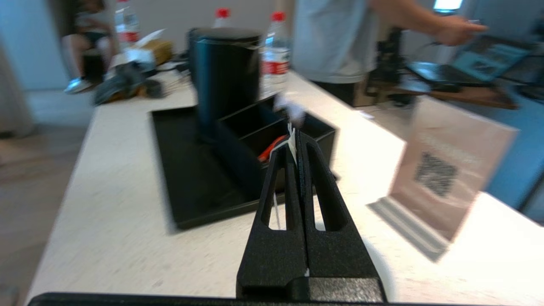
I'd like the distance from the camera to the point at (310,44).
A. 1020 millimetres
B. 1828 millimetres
A

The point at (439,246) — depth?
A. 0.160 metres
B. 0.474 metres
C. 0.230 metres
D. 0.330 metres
D

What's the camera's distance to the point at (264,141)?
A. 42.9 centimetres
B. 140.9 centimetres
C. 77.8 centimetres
A

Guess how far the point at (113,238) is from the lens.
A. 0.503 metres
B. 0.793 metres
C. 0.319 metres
C

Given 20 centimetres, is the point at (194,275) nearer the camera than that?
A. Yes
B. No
B

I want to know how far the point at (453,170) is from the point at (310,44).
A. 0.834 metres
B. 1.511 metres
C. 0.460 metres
A

